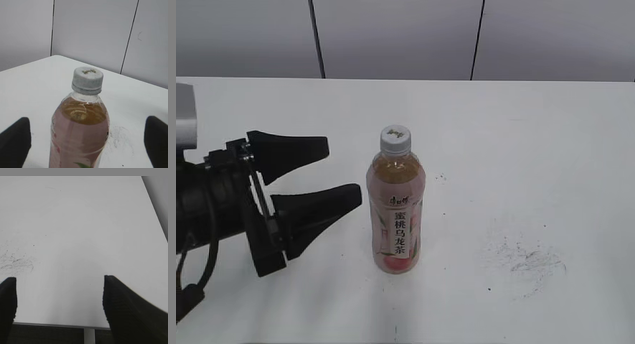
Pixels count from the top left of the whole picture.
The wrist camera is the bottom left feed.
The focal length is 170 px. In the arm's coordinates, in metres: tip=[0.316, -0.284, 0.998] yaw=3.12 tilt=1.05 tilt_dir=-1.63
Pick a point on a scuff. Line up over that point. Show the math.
Scuff: pixel (15, 260)
Going straight down, the gripper lands at: (52, 342)
Offset right in the picture: about -0.088 m
Offset up in the picture: about 0.173 m
Picture right, in the arm's axes = (cos(yaw), sin(yaw)) = (cos(3.12), sin(3.12)) = (-1.000, 0.022)
Picture up, in the arm's axes = (-sin(yaw), cos(yaw)) = (-0.022, -1.000)
Move = offset right * picture right + offset up * picture up = -0.088 * (-1.000, 0.022) + 0.173 * (-0.022, -1.000) = (0.084, -0.175) m
New position = tip + move = (0.316, -0.284) + (0.084, -0.175) = (0.400, -0.459) m
Distance to move = sqrt(0.084^2 + (-0.175)^2) = 0.194 m
Lined up to begin with (within 0.02 m)? 0.194 >= 0.02, so no
